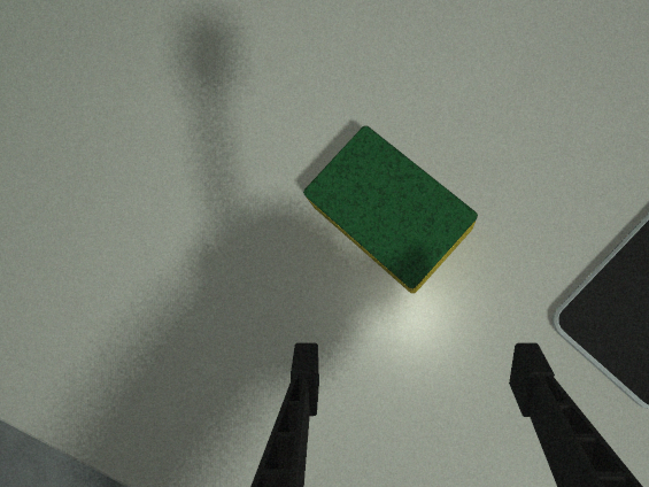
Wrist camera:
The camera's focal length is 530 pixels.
Let me know the depth of the spot at (x=192, y=95).
37.8 cm
Identify whichever of the sponge at (x=391, y=208) and the spot at (x=75, y=223) lies farther from the camera.
the spot at (x=75, y=223)
Say the depth of the phone at (x=646, y=301).
29.0 cm
how far away is the spot at (x=342, y=372) from the camera in this shot
32.0 cm
